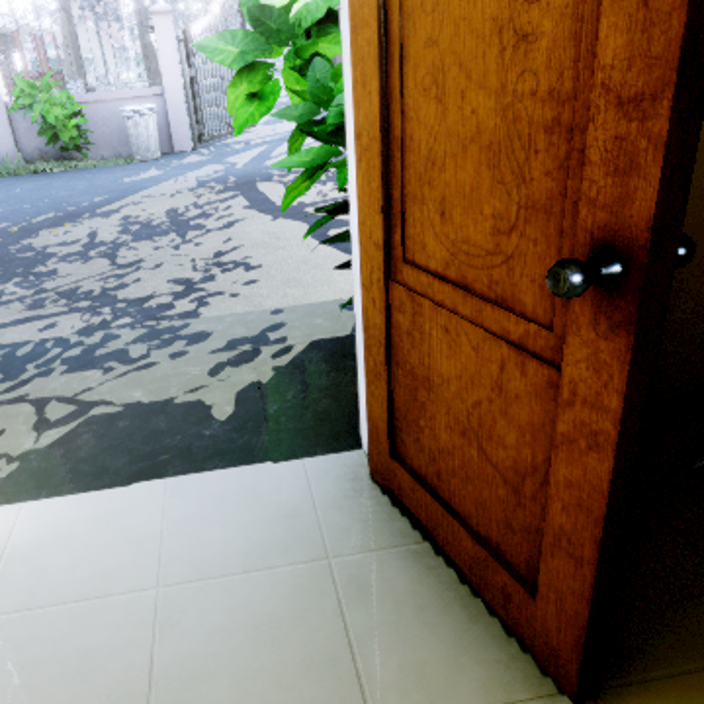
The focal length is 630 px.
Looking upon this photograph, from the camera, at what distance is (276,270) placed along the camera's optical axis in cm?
530

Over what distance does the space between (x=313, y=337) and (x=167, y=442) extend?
1455 millimetres

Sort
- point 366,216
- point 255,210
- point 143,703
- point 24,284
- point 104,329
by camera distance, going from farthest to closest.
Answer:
1. point 255,210
2. point 24,284
3. point 104,329
4. point 366,216
5. point 143,703

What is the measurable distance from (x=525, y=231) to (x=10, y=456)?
212 centimetres

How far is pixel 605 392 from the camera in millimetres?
1131

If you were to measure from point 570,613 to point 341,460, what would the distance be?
104cm

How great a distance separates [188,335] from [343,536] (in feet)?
7.35

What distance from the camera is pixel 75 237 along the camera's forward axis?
22.0ft

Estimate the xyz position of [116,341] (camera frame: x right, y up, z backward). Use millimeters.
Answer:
(-1481, 72, -3795)

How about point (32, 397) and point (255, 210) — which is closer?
point (32, 397)

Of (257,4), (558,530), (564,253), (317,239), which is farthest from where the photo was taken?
(317,239)

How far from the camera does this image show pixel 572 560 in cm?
133

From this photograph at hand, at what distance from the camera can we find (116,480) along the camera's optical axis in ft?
7.27

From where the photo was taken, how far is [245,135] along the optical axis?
13.8 metres

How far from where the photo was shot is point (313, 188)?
8.20m

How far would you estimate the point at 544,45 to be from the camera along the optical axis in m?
1.09

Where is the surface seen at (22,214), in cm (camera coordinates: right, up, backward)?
(-441, 185, -797)

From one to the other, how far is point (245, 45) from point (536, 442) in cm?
230

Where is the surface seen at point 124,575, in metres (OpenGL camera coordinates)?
(-0.68, -0.66, -1.80)

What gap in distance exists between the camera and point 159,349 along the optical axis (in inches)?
144

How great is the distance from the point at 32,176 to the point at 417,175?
11220mm

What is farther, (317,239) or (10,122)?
(10,122)

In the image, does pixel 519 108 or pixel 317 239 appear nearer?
pixel 519 108
